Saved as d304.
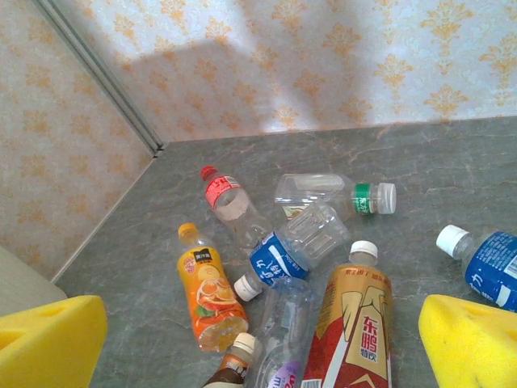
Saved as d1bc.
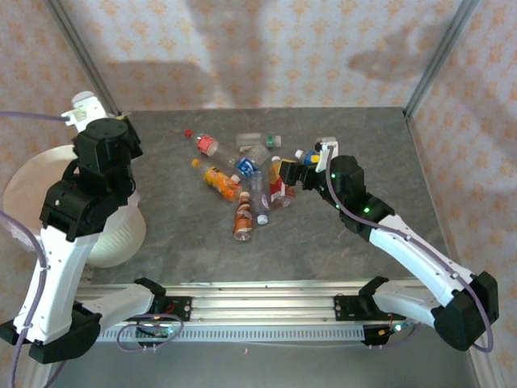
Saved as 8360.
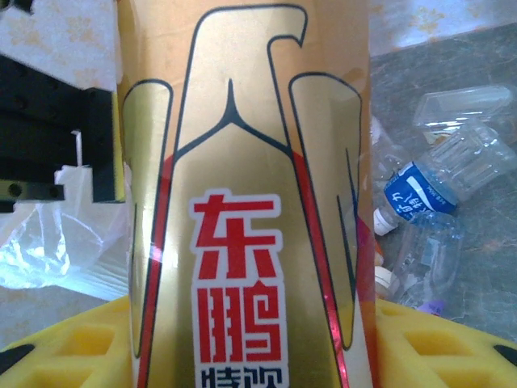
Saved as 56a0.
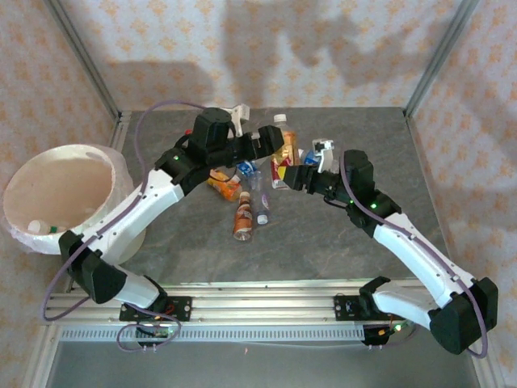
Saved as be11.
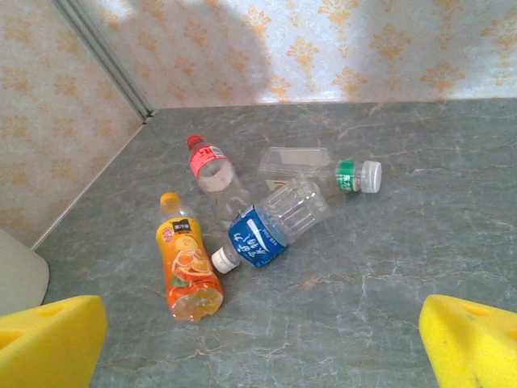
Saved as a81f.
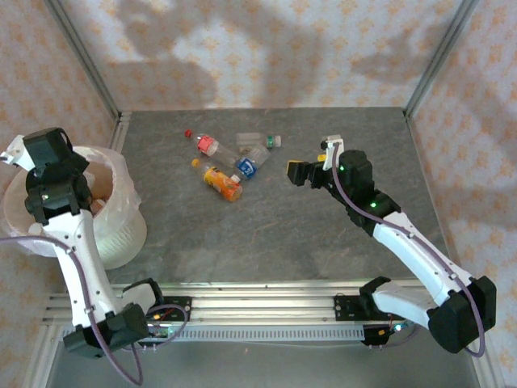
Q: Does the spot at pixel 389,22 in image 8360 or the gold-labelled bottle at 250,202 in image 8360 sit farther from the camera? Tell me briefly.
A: The spot at pixel 389,22 in image 8360 is more distant.
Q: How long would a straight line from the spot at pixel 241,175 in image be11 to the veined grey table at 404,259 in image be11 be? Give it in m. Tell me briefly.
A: About 0.288 m apart.
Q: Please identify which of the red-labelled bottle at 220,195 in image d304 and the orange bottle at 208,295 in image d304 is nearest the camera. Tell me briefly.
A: Closer: the orange bottle
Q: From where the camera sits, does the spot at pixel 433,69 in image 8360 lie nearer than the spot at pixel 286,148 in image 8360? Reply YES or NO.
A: NO
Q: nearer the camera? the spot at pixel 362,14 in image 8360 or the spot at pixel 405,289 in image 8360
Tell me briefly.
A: the spot at pixel 362,14 in image 8360
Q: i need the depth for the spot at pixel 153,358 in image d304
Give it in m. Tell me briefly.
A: It's 0.415 m away.
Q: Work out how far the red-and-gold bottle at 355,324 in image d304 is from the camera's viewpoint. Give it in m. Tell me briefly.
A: 0.287 m.
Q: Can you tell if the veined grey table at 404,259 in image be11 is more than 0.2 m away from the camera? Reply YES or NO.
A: YES
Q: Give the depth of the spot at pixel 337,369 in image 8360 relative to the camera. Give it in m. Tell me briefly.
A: Roughly 0.059 m from the viewpoint.
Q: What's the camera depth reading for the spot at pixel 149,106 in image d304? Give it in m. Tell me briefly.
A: The depth is 0.803 m.
